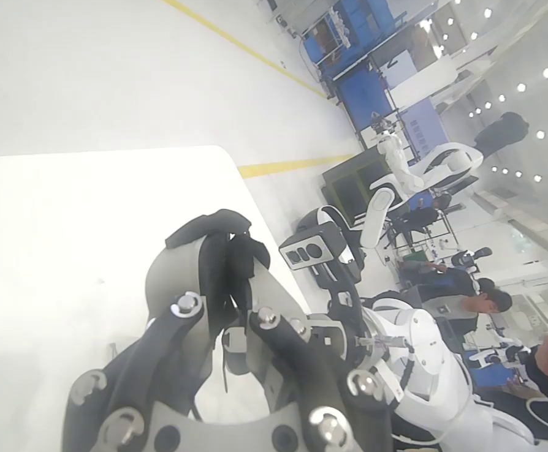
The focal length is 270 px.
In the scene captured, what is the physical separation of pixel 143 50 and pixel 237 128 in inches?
34.56

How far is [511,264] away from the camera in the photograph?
6262 mm

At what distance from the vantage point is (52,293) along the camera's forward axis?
274 millimetres

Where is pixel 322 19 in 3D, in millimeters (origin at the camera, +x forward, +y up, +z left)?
(5802, 3938, -851)

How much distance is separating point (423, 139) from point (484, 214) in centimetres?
208.2

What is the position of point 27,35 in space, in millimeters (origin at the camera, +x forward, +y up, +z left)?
(1073, 808, 1049)

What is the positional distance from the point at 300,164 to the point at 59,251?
10.350ft

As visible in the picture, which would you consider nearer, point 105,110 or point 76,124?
point 76,124

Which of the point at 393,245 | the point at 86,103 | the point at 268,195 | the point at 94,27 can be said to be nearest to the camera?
the point at 86,103

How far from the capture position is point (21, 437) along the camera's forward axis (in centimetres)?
20.6

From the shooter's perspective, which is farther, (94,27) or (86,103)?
(94,27)

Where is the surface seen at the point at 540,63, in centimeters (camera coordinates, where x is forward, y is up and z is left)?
(641.9, 308.6, -503.1)

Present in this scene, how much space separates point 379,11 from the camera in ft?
18.907

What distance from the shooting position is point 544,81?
6460mm

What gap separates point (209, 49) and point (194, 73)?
556mm

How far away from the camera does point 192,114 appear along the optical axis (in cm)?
188.3

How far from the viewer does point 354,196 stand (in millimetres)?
3378

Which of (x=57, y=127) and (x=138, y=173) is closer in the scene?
(x=138, y=173)

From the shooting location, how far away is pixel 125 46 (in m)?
1.566

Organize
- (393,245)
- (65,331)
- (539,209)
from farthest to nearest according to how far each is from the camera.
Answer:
(539,209)
(393,245)
(65,331)

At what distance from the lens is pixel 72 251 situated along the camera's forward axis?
12.23 inches

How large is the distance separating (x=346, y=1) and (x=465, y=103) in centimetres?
355.5

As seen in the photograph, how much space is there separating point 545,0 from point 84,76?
26.643 ft
